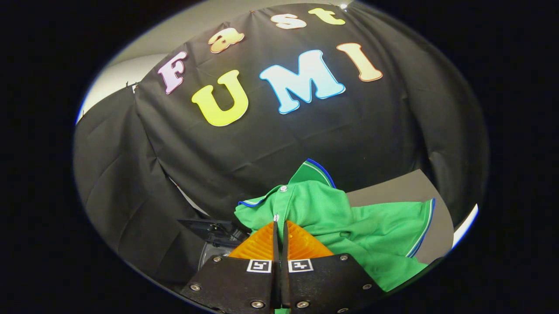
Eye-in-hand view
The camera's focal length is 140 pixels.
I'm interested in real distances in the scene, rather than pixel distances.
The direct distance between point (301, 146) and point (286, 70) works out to 47.7 centimetres.
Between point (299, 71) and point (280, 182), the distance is 73.7 centimetres.
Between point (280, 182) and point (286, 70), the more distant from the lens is point (280, 182).
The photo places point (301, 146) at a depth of 78.3 centimetres.
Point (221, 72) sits 58.3 centimetres from the camera.
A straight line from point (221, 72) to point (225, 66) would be 4.2 centimetres long.
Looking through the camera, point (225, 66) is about 56.7 centimetres away.
